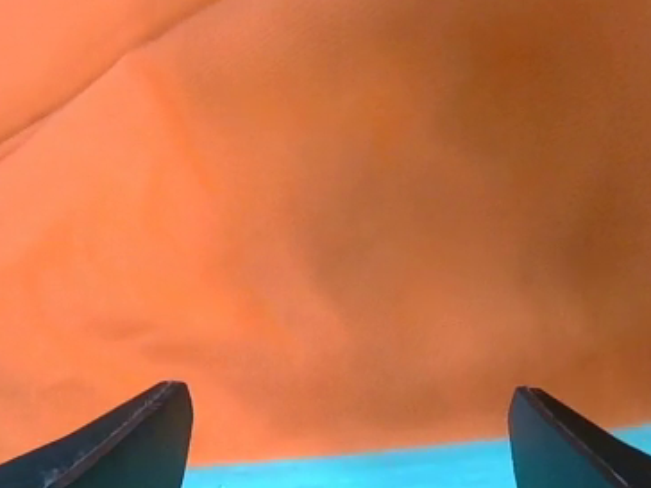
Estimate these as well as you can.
Query: depth of the point at (11,211)
In cm, please. Format: JSON
Result: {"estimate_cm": 25.4}
Query: What's the z-distance of the point at (374,6) from the camera? In cm, please. Format: JSON
Result: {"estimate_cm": 15.7}
Query: Determine the distance from the point at (11,211) to the point at (374,6). In cm, please. Format: JSON
Result: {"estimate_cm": 16.0}
Query: Does the point at (124,4) lie beyond 40 cm of the camera? Format: JSON
Result: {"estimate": false}
